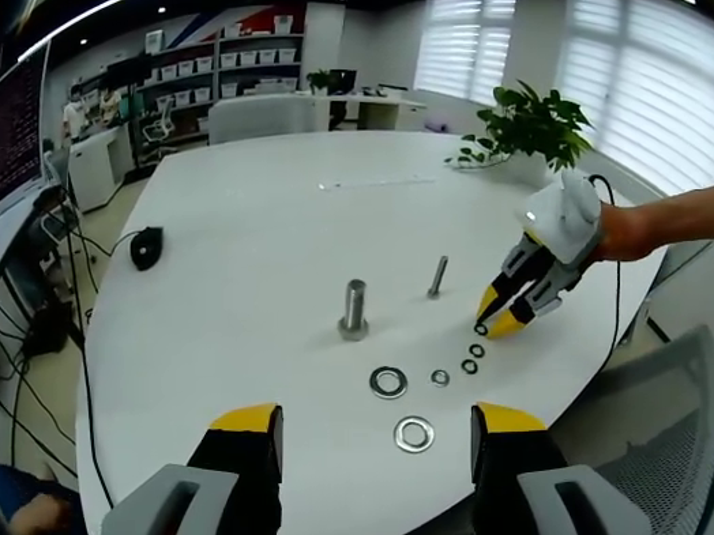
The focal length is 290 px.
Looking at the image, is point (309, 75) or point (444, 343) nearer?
point (444, 343)

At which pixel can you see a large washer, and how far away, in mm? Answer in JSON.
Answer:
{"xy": [416, 433], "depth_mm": 221}

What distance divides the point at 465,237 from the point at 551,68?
2.69 m

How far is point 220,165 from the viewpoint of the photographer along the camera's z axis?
0.73 metres

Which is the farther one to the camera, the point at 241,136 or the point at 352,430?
the point at 241,136

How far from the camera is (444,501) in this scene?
16.9 cm

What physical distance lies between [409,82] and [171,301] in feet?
13.83

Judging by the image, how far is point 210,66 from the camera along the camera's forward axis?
2871 mm

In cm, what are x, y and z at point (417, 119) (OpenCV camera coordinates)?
(63.8, -161.3, 277.9)

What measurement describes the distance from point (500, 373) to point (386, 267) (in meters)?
0.21

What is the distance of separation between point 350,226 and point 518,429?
0.44 metres

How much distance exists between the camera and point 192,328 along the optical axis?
0.29 m

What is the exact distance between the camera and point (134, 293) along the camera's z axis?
1.057 ft

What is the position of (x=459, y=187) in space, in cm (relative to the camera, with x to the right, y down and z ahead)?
(26.9, -21.4, 70.7)

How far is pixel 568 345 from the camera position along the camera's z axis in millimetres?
306

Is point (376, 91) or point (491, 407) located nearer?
point (491, 407)

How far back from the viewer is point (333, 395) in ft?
0.81

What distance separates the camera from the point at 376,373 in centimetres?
27.0
